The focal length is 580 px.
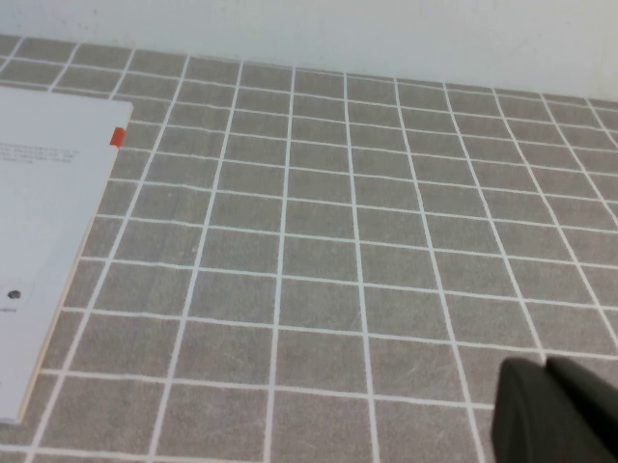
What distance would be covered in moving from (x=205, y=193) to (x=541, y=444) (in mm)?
328

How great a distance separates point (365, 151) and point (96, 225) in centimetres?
20.8

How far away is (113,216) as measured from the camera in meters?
0.36

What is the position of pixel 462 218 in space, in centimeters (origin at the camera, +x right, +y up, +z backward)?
(10.6, 1.8, -40.2)

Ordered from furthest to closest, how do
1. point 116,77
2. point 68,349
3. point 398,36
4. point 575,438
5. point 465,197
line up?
point 398,36
point 116,77
point 465,197
point 68,349
point 575,438

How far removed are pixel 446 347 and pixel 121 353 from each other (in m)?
0.17

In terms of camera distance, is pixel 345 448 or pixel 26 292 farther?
pixel 26 292

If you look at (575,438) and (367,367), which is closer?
(575,438)

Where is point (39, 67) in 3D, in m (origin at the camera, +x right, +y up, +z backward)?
(-0.222, 0.147, -0.489)

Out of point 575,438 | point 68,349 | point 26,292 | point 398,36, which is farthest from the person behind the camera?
point 398,36

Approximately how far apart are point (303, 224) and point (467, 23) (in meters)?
0.28

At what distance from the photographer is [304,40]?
53.1cm

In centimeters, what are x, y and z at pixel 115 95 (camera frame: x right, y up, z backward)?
(-15.3, 11.8, -47.0)

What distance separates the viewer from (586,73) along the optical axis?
55.8cm

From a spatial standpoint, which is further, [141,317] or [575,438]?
[141,317]

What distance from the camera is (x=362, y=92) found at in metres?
0.53

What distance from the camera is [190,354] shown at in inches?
11.34

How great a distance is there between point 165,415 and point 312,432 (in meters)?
0.07

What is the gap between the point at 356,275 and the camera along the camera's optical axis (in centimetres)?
34.6

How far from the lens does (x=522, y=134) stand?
0.50 m

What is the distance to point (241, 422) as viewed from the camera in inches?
10.36

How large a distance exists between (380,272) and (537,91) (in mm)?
325

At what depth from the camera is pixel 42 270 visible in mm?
317
